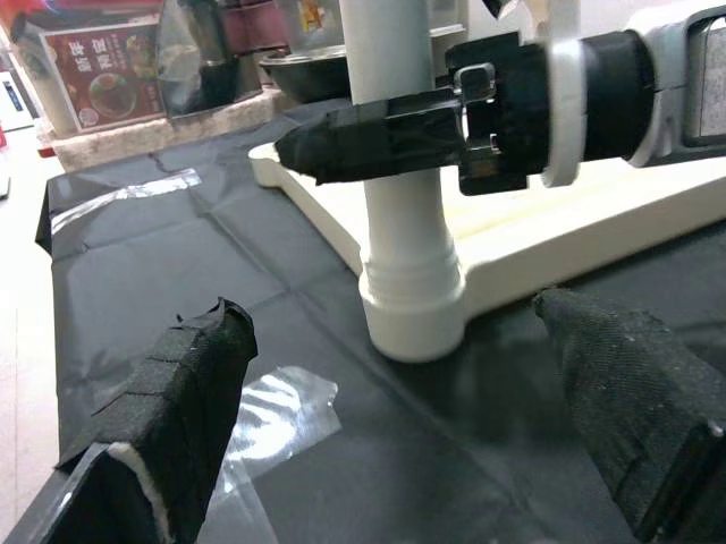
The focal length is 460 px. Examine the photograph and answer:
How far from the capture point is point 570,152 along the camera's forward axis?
0.507 feet

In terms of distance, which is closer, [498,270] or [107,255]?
[498,270]

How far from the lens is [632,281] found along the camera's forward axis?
0.265 meters

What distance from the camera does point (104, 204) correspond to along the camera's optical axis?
516mm

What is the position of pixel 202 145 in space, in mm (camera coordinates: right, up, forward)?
(-252, 197, 708)

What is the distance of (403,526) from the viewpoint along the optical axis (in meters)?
0.164

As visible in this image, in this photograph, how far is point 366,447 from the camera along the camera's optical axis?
0.641 feet

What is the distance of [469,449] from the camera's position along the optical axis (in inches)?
7.38

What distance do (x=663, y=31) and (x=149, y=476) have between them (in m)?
0.182

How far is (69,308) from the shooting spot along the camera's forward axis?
1.101ft

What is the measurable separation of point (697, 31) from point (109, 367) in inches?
12.20

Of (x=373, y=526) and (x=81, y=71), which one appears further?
(x=81, y=71)

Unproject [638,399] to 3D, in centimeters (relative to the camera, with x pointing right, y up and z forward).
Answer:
(4.0, -1.9, 6.9)

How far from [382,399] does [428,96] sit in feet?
0.444

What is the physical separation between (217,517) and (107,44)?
102.1 cm

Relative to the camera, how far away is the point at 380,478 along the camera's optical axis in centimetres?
18.2

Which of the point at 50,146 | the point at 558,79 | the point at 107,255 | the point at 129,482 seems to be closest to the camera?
the point at 129,482

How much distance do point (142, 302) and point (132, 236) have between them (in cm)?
13.2

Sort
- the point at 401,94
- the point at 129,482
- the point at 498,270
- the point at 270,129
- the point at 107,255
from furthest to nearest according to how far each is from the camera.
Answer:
1. the point at 270,129
2. the point at 107,255
3. the point at 498,270
4. the point at 401,94
5. the point at 129,482

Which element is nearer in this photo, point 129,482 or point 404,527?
point 129,482

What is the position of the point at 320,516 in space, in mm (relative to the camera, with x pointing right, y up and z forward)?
(-17, -91, 172)

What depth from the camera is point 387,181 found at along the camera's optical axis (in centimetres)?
18.9

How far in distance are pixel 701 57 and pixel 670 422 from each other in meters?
0.133
